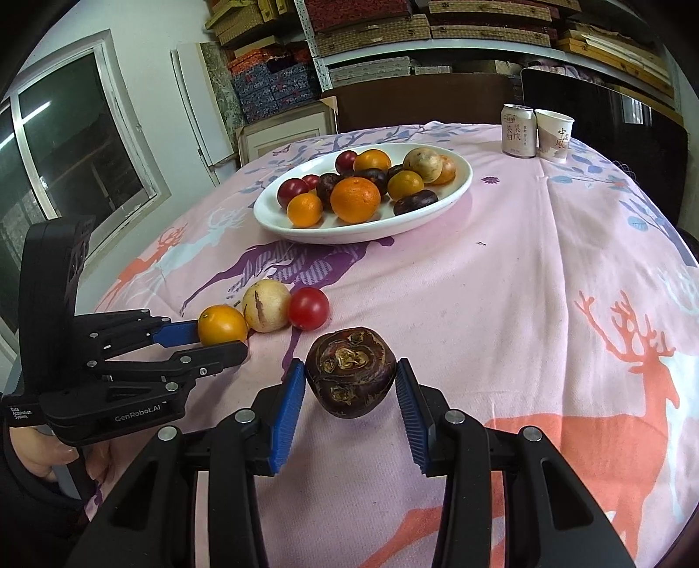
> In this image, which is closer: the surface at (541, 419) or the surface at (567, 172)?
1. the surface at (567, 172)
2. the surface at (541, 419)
2. the surface at (541, 419)
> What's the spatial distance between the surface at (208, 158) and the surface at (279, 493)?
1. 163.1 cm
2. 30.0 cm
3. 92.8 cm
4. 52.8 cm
1. 163.1 cm
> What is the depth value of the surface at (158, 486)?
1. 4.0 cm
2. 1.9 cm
1. 4.0 cm
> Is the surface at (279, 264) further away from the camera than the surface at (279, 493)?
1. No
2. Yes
2. Yes
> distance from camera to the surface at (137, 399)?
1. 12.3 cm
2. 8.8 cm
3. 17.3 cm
2. 8.8 cm
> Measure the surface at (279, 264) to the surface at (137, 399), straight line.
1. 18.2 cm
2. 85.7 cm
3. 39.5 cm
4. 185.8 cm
1. 18.2 cm
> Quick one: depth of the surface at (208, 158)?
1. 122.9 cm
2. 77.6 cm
1. 122.9 cm
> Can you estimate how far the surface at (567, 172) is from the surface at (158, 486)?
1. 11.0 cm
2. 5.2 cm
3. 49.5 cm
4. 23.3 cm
3. 49.5 cm
